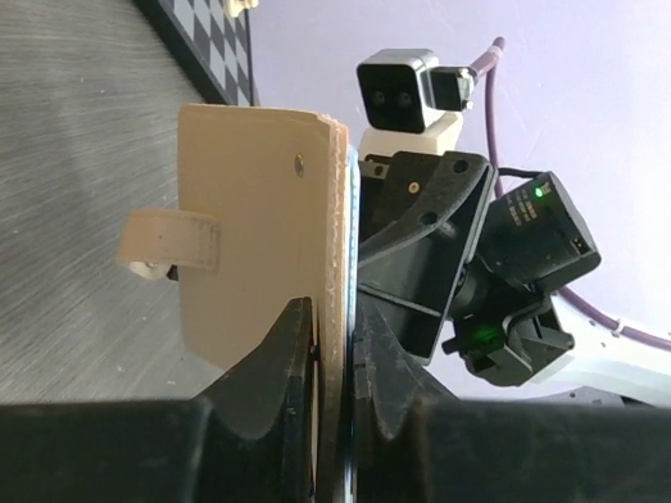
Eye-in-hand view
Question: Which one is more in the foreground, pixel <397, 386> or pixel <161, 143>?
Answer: The closer one is pixel <397, 386>.

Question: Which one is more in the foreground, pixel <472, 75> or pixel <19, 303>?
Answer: The closer one is pixel <19, 303>.

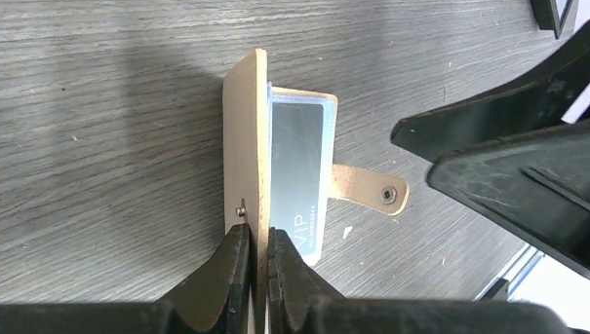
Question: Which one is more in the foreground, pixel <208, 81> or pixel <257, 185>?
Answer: The closer one is pixel <257, 185>.

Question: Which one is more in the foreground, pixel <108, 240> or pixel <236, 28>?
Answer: The closer one is pixel <108, 240>.

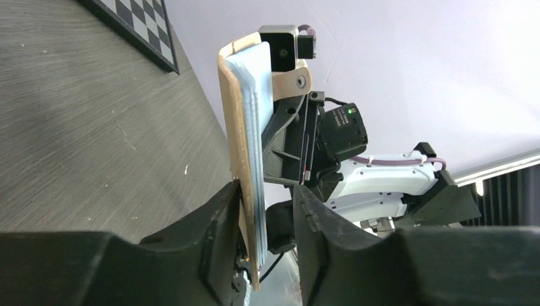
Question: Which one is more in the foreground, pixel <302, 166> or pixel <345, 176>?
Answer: The closer one is pixel <302, 166>.

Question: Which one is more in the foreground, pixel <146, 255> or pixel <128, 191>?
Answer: The closer one is pixel <146, 255>.

